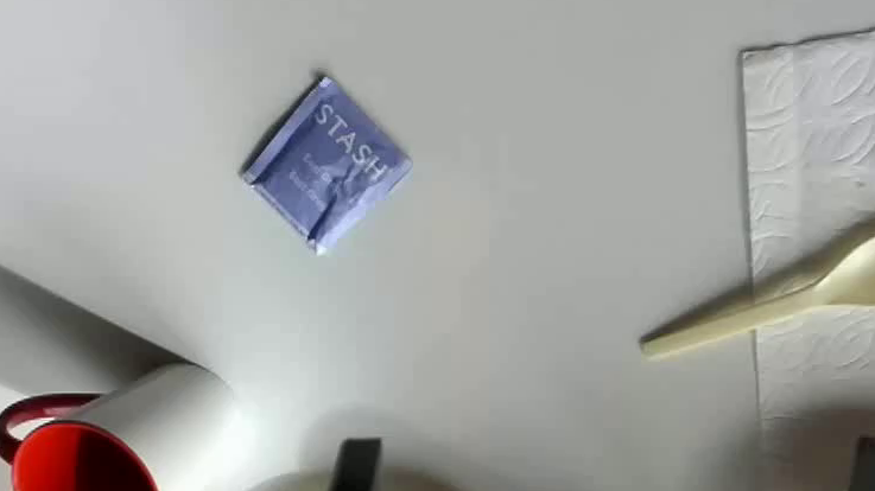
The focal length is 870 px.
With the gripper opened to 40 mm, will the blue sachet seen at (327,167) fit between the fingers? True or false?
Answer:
False.
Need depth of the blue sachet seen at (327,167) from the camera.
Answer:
474 mm.
